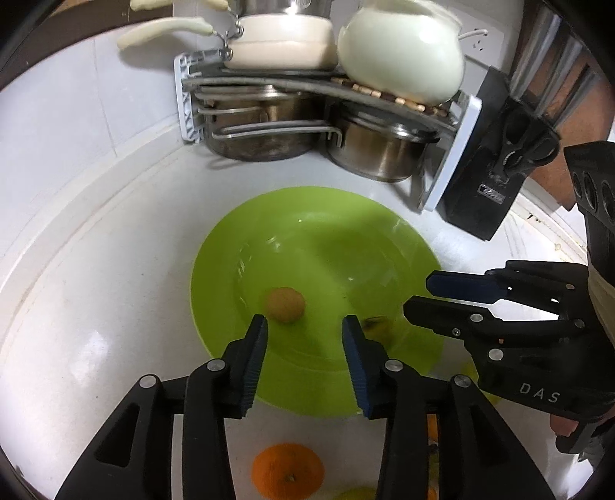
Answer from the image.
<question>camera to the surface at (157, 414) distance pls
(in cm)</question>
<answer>5.3</answer>
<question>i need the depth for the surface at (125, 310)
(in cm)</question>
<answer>16.3</answer>
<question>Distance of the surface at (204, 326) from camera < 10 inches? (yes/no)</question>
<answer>Yes.</answer>
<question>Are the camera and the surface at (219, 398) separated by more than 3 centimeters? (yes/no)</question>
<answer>Yes.</answer>
